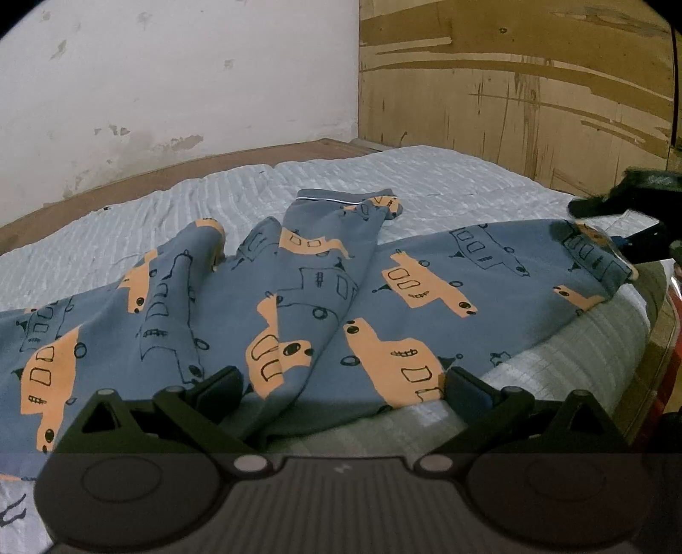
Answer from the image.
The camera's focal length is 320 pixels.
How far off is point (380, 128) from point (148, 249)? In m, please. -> 1.214
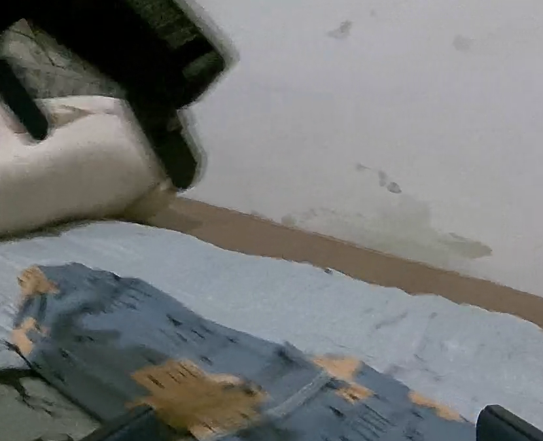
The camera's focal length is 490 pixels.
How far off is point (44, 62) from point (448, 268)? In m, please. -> 1.610
